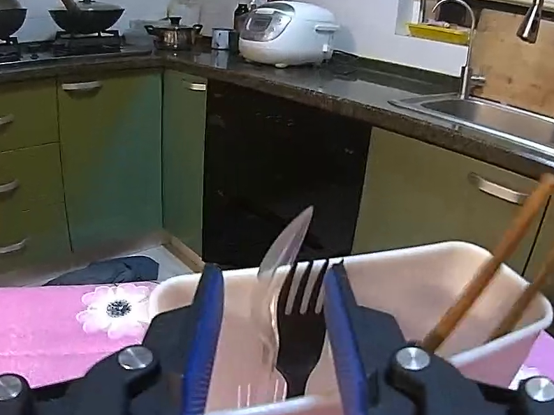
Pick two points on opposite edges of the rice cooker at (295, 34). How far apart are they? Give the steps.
Actual size ~ 29.7 cm
Endpoints: (242, 30), (332, 37)
Size in the image = sqrt((332 - 242)**2 + (37 - 30)**2) = 90 px
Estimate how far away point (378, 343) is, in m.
0.084
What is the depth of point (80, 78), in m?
1.287
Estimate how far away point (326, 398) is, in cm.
10.2
